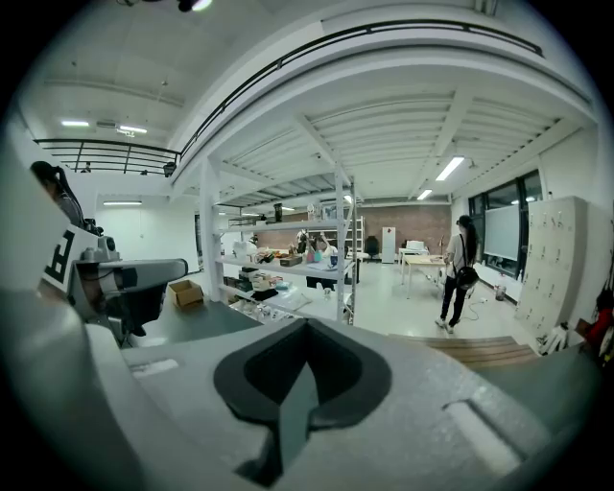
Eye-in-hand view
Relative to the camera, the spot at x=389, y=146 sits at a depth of 2096 millimeters.
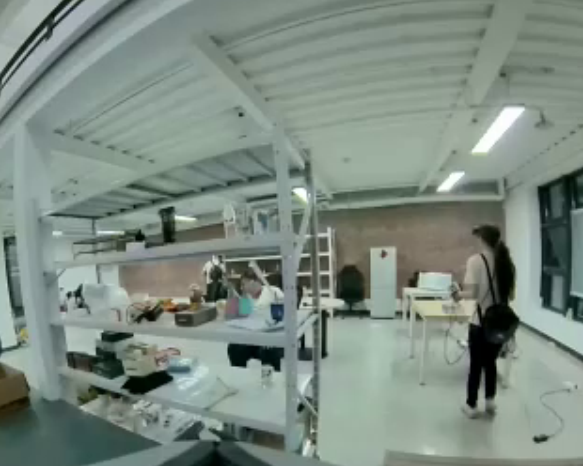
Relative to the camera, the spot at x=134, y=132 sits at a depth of 2783 millimeters.
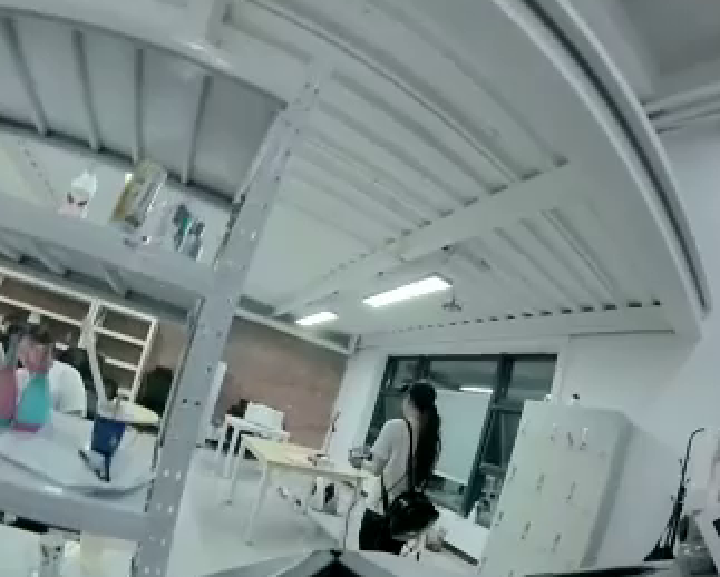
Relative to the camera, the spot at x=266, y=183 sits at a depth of 605 millimeters.
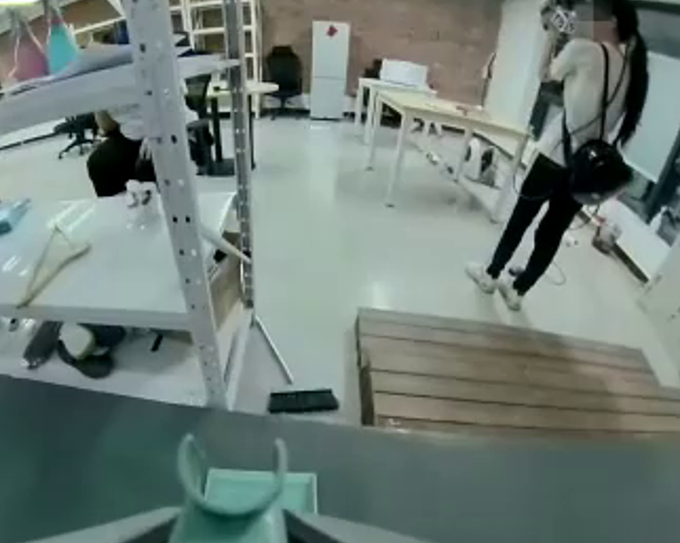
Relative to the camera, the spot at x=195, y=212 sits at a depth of 443 millimeters.
